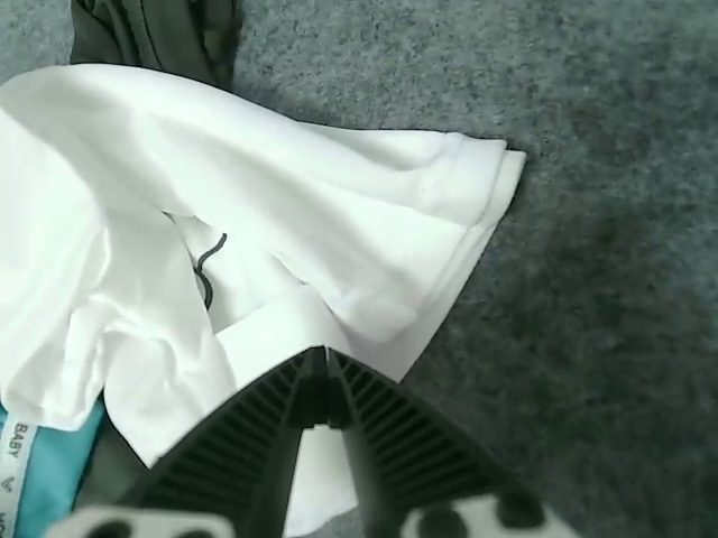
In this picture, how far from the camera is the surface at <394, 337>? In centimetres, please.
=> 14.7
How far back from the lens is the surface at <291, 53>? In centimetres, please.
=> 20.4
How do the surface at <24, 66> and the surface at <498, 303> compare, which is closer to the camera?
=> surface at <498, 303>
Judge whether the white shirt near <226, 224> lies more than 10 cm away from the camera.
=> Yes
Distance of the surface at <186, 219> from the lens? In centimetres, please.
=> 17.1
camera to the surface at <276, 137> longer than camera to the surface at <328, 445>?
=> Yes
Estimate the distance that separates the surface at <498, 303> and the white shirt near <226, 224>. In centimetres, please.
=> 8.7
